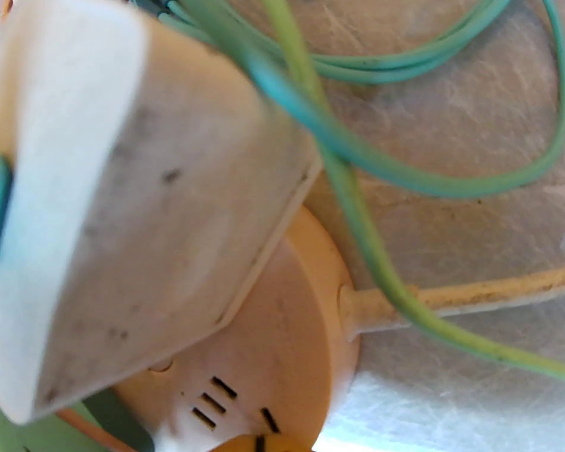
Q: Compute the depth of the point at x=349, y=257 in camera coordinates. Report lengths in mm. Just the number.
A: 107
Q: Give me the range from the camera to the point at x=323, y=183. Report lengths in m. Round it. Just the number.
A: 0.11
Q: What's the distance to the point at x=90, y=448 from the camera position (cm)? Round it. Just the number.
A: 8
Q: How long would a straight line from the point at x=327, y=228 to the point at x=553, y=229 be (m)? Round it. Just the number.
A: 0.06
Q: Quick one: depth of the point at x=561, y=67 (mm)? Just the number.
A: 79
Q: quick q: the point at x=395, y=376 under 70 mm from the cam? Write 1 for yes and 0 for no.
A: 0
